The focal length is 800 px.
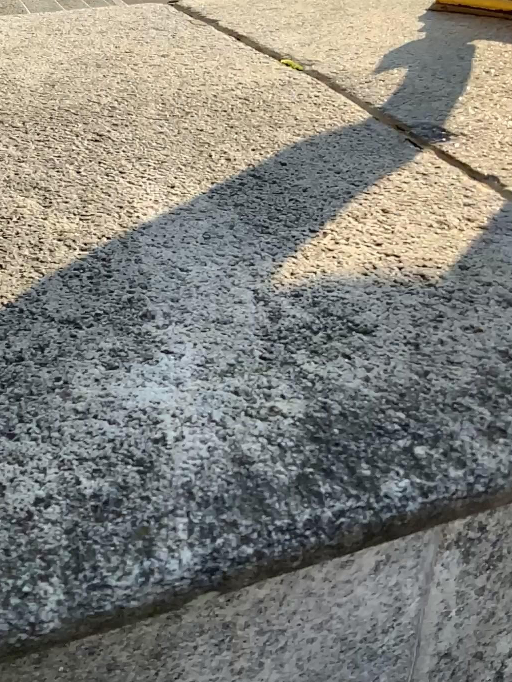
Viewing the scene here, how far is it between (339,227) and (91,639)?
39 cm

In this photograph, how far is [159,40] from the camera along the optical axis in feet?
4.18

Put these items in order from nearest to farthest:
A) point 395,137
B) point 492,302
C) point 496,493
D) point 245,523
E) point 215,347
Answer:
point 245,523, point 496,493, point 215,347, point 492,302, point 395,137

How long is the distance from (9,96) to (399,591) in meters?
0.75

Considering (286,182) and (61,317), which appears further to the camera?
(286,182)

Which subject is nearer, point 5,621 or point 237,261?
point 5,621

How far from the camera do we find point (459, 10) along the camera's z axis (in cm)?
144

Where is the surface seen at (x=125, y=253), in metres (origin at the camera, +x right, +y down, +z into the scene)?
(-0.11, -0.07, 0.66)

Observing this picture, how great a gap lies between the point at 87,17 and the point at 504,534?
47.1 inches

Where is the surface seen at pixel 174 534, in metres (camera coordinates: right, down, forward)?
(-0.04, 0.10, 0.43)

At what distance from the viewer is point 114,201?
29.0 inches

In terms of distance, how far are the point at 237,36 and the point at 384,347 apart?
0.92 meters

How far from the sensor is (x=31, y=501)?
446 mm

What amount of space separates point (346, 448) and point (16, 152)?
1.77 feet

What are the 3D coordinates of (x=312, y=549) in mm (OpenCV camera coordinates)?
(31, 114, 450)

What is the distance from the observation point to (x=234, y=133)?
880 millimetres

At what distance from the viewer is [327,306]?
23.8 inches

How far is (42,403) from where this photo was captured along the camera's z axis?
507 mm

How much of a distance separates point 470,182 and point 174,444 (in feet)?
1.50

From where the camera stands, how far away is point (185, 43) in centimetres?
125

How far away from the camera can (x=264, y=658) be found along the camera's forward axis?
2.27 feet

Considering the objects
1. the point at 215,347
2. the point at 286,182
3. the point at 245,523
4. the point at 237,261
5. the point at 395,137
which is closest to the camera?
the point at 245,523

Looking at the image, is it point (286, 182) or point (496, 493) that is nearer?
point (496, 493)
